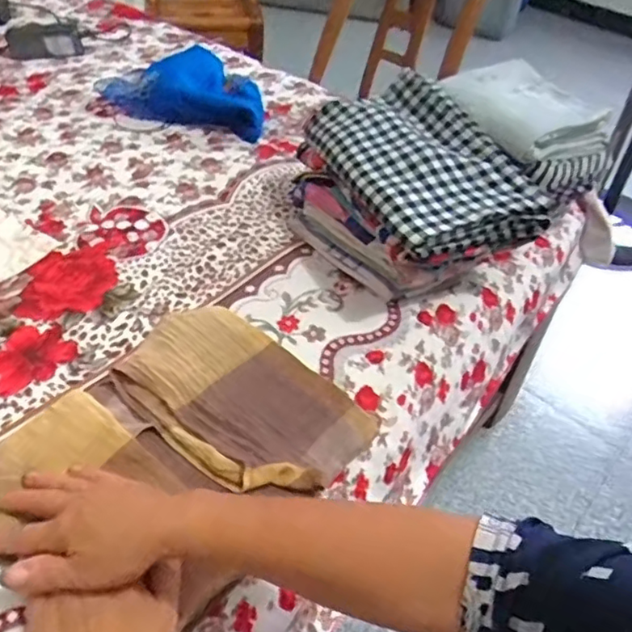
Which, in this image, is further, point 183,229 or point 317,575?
point 183,229

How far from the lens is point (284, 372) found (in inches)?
21.54

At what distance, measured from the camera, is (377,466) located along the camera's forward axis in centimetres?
53.4

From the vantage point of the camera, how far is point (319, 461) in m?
0.490

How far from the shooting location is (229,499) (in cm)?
38.0

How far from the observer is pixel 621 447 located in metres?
1.100

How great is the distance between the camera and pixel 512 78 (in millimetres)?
678

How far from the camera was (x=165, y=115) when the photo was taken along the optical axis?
917 mm

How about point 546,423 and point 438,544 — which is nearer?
point 438,544

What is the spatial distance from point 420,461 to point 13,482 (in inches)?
14.44

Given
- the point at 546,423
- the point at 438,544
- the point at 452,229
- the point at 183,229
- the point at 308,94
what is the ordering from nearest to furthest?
the point at 438,544 → the point at 452,229 → the point at 183,229 → the point at 308,94 → the point at 546,423

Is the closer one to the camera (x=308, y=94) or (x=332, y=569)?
(x=332, y=569)

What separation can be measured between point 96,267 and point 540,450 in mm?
844

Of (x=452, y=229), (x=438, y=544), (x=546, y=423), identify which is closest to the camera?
(x=438, y=544)

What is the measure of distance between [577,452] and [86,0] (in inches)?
53.11

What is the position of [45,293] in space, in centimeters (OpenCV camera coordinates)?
(-29.0, -2.4, 63.0)

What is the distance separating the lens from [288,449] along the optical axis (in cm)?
49.2

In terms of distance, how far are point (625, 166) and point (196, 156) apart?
1255 millimetres

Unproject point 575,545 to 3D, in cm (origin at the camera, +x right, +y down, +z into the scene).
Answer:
(13.7, 12.1, 30.9)

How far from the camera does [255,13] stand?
1.650 m

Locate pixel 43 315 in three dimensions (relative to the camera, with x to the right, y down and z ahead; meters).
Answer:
(-0.283, 0.000, 0.608)

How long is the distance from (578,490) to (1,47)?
128.4cm

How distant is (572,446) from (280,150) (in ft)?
2.484
